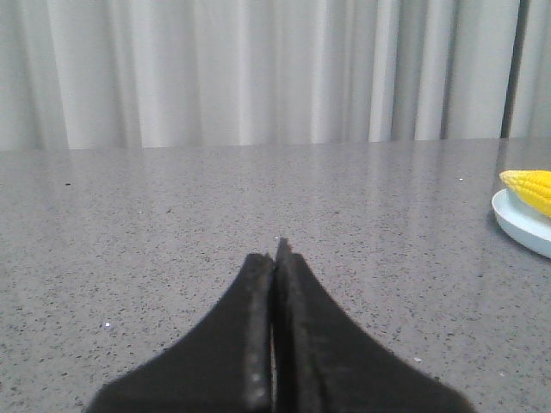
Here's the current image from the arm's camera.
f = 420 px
how far is it the point at (108,145) to the point at (182,377)
A) 76.9 cm
B) 49.7 cm
Answer:
A) 76.9 cm
What is the Euclidean distance between the corn near (530,185) and the point at (170,335)?
A) 19.6 cm
B) 35.6 cm
C) 10.8 cm
Answer:
B) 35.6 cm
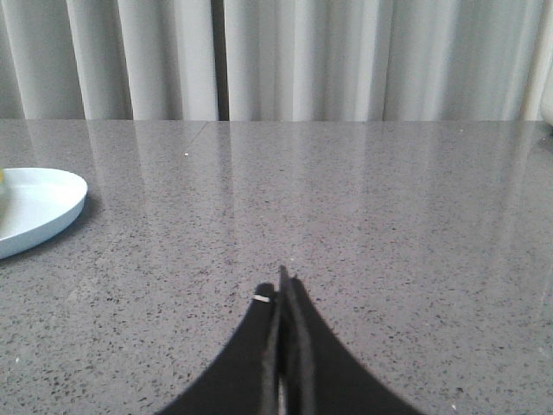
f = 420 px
how far is it the point at (397,368) to the plate near (39,207)
A) 8.9 cm
B) 35.2 cm
C) 17.7 cm
D) 4.5 cm
Answer:
B) 35.2 cm
What is the Euclidean distance between the point at (299,370) and the point at (462,90)?
A) 76.9 cm
B) 167.8 cm
C) 35.2 cm
Answer:
A) 76.9 cm
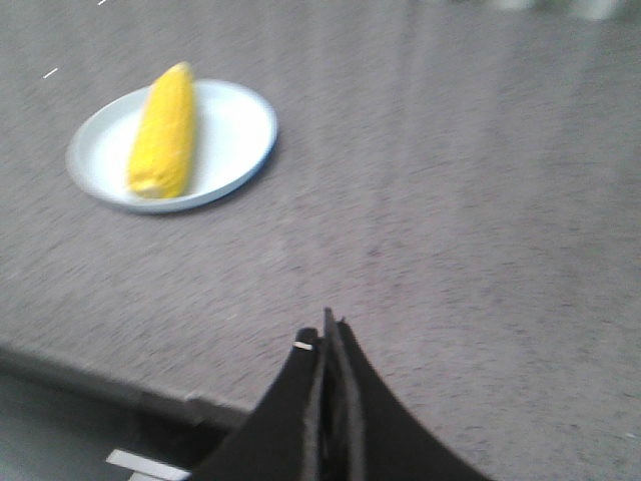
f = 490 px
how far is it the corn near (165,130) to the plate near (240,130)
A) 30.0 cm
B) 9.2 cm
C) 20.3 cm
D) 13.7 cm
Answer:
B) 9.2 cm
What is the Euclidean distance between the point at (162,132) and the point at (167,100)?
A) 4.9 cm
B) 8.5 cm
C) 25.4 cm
D) 14.7 cm
Answer:
A) 4.9 cm
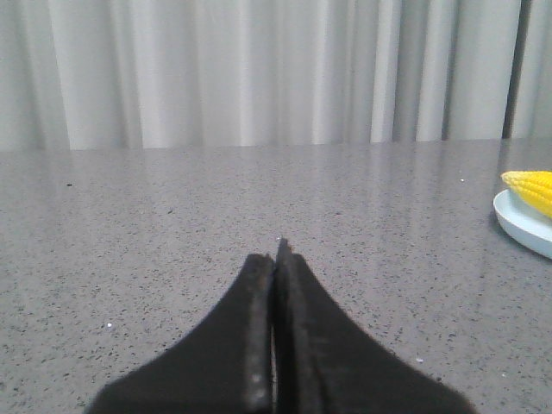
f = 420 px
how far is it the point at (146,251) to the corn near (530,185)
A) 17.2 cm
B) 36.8 cm
C) 78.5 cm
D) 167.7 cm
Answer:
B) 36.8 cm
What is the Euclidean distance between the point at (223,251) and the point at (3,104)?
A) 59.3 cm
B) 14.9 cm
C) 23.6 cm
D) 37.4 cm
Answer:
A) 59.3 cm
